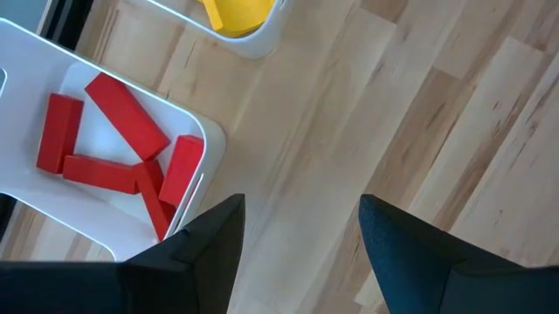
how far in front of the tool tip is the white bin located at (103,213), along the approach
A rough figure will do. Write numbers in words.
fourteen centimetres
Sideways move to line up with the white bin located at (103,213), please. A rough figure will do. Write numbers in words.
eighteen centimetres left
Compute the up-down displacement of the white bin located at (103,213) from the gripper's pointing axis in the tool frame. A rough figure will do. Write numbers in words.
nine centimetres down
